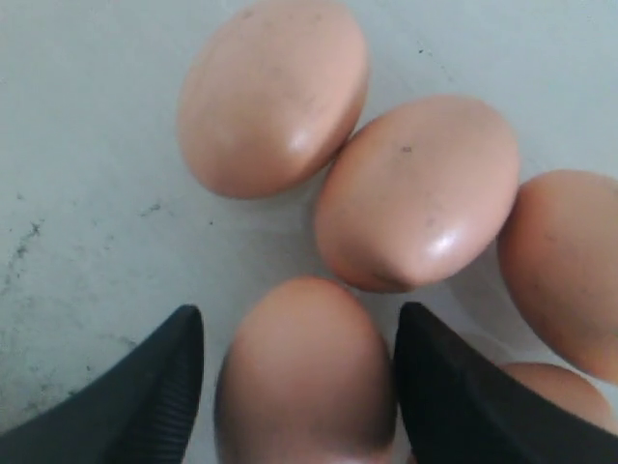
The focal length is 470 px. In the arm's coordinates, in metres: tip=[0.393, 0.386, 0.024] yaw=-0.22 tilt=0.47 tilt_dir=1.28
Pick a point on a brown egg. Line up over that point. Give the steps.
Brown egg: pixel (273, 94)
Spot straight below the gripper: (305, 338)
Error right in the picture ≈ -0.010 m
Error up in the picture ≈ 0.056 m
Picture right, in the arm's axes = (cos(yaw), sin(yaw)) = (cos(-0.22), sin(-0.22)) = (0.976, -0.218)
Picture up, in the arm's axes = (-sin(yaw), cos(yaw)) = (0.218, 0.976)
Move = error right * picture right + error up * picture up = -0.010 * (0.976, -0.218) + 0.056 * (0.218, 0.976) = (0.002, 0.057) m
Goal = tip + move = (0.393, 0.386) + (0.002, 0.057) = (0.395, 0.443) m
Distance to move = sqrt(0.002^2 + 0.057^2) = 0.057 m
Already lined up (within 0.02 m)? 0.057 >= 0.02, so no
